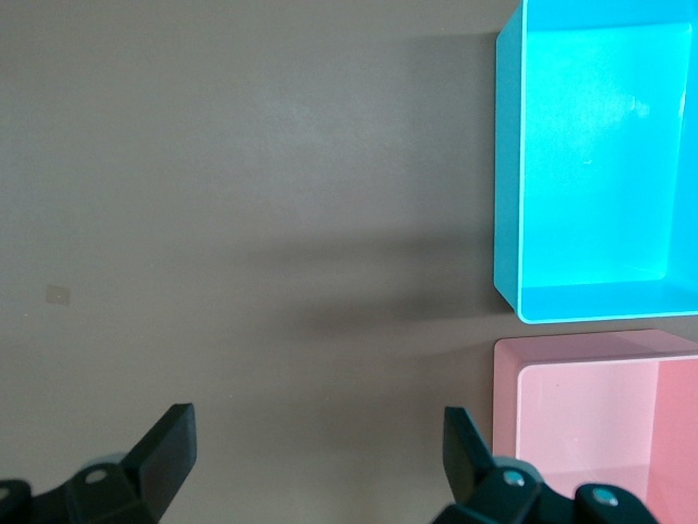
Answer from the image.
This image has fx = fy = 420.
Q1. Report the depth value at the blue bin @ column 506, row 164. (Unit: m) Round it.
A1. It's 0.46 meters away.

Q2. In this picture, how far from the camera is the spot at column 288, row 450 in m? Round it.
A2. It's 0.57 meters away.

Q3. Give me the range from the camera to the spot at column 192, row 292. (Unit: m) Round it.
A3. It's roughly 0.53 meters from the lens.

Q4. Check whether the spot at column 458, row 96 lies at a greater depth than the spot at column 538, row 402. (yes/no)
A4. No.

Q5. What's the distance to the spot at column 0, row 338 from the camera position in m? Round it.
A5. Somewhere near 0.54 meters.

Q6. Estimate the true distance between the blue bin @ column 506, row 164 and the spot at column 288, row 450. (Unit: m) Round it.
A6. Around 0.46 meters.

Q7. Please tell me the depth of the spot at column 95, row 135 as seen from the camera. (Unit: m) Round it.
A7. Its depth is about 0.49 meters.

